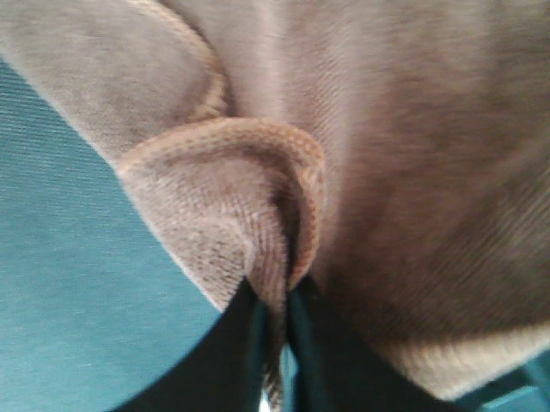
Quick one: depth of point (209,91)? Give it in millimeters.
Around 151 mm.
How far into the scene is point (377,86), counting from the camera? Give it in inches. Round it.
Roughly 6 in from the viewpoint.
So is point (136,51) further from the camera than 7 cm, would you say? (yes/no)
Yes.
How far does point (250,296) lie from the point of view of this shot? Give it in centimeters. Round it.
About 10 cm from the camera.
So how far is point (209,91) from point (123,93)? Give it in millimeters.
Estimated: 32 mm.
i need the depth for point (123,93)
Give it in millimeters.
154 mm.
